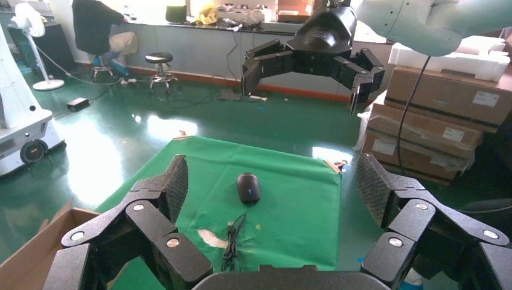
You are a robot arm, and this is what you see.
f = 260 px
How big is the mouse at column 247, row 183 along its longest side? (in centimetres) about 7.7 centimetres
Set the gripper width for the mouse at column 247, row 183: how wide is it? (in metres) about 0.054 metres
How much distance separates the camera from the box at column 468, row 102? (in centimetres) about 137.0 centimetres
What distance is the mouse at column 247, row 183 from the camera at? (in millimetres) about 669 millimetres
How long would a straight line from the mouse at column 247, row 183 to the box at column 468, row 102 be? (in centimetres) about 137.6 centimetres
